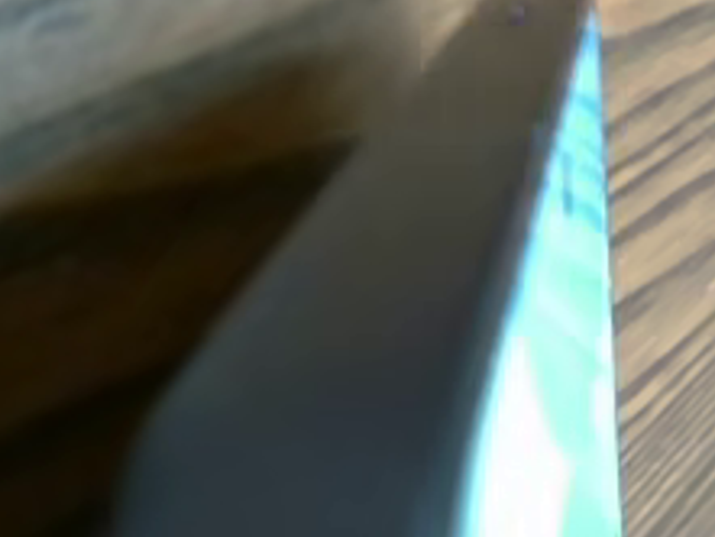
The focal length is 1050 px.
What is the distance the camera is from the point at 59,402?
7.6cm

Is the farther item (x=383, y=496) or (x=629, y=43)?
(x=629, y=43)

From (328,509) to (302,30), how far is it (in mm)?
49

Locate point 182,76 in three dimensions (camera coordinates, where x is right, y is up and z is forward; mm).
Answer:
(-12, 14, 80)

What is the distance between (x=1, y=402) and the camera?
7.3 centimetres

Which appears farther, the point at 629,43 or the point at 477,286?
the point at 629,43

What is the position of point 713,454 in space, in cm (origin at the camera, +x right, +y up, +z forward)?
(5.1, -2.7, 14.5)

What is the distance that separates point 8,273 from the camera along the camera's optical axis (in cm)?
7.3

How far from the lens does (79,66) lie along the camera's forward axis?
2.94 inches

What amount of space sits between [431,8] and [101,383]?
44mm

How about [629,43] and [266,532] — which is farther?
[629,43]

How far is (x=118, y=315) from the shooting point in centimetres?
7.8

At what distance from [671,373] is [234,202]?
0.074 m

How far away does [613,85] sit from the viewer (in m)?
0.117

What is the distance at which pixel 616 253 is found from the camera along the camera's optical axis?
0.398ft

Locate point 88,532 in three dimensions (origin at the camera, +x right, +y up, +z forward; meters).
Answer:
(-0.019, -0.019, 0.078)

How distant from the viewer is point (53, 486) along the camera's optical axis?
7.6 centimetres

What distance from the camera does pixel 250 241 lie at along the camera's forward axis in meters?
0.086

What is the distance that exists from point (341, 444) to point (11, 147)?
0.110ft
